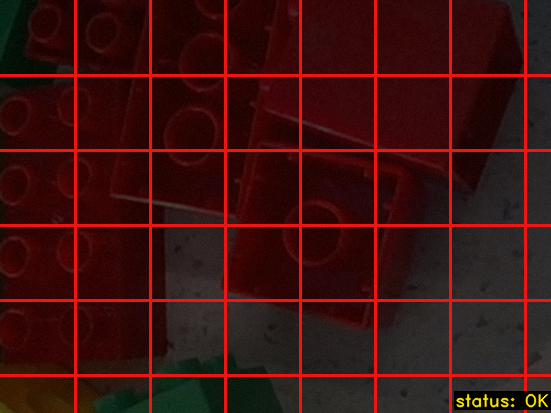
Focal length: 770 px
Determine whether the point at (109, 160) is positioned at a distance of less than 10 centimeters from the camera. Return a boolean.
False

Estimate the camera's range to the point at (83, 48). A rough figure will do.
About 18 centimeters.

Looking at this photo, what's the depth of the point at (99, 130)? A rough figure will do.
About 18 centimeters.

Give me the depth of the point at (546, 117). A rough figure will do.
About 16 centimeters.

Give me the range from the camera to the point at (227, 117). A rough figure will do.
About 16 centimeters.

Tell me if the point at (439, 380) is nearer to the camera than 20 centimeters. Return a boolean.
True

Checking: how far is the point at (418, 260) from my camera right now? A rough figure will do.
About 16 centimeters.

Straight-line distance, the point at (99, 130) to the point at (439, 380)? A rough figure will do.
About 9 centimeters.

